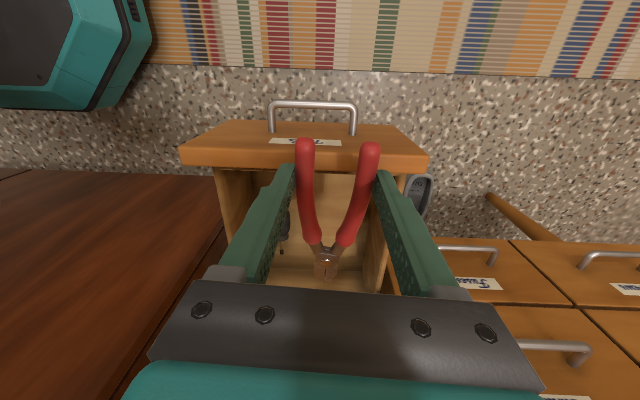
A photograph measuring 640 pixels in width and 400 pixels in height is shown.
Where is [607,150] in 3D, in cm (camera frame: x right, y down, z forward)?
(77.7, -13.4, 62.8)

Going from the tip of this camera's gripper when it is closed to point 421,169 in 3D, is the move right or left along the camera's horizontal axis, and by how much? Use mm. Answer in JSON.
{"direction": "right", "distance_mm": 81}

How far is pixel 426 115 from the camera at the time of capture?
59.6 centimetres

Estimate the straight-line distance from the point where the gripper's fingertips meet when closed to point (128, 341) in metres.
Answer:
0.261

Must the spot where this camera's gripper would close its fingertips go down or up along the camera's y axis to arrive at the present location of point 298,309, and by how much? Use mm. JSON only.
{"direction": "down", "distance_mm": 43}

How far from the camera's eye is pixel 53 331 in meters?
0.236

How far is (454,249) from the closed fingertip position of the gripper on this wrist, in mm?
262

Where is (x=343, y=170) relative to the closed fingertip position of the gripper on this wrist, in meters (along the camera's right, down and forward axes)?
(0.011, -0.010, 0.045)

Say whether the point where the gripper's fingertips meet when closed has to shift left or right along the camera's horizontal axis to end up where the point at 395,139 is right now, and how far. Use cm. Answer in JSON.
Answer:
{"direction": "right", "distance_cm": 7.0}

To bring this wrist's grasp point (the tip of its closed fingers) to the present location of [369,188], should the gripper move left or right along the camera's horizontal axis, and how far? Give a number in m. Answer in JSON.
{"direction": "right", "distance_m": 0.023}

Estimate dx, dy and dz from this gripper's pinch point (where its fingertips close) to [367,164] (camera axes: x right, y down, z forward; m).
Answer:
(0.019, -0.006, -0.023)

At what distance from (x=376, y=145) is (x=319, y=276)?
16.5 centimetres

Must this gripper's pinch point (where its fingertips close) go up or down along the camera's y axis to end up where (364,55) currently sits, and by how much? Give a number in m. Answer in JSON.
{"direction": "up", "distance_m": 0.314}

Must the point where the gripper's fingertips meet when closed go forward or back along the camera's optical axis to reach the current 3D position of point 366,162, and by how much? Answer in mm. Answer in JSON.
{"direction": "back", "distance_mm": 23}

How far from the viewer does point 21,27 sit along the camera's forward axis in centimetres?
38.9

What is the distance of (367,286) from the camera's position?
36.0 cm

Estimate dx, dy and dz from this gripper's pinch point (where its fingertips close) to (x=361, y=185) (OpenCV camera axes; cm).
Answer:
(1.8, 0.7, -1.0)

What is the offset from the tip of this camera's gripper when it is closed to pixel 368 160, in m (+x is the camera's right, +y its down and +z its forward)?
(0.019, -0.008, -0.025)
